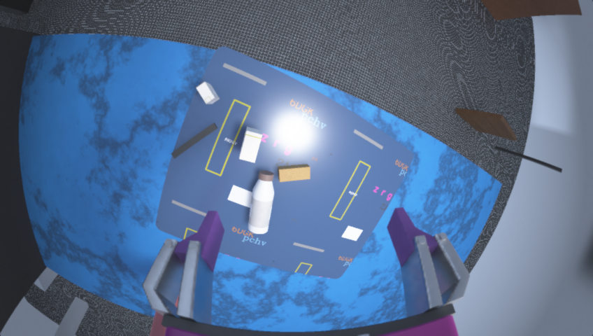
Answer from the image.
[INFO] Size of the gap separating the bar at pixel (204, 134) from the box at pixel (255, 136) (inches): 2.2
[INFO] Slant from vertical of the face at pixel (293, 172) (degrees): 89
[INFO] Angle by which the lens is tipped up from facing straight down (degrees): 21
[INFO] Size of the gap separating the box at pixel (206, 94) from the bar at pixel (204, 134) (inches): 1.5
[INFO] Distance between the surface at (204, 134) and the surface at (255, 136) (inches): 4.6
